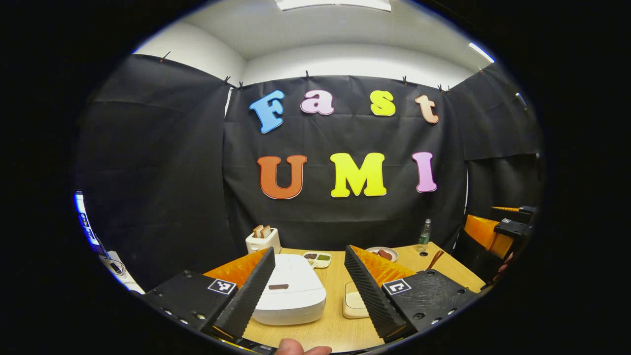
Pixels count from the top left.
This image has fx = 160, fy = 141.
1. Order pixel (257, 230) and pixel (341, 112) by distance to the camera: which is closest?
Pixel (257, 230).
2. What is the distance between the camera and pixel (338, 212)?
About 88.5 cm.
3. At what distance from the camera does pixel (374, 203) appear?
About 87.0 cm.
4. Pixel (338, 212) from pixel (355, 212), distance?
About 9.9 cm.
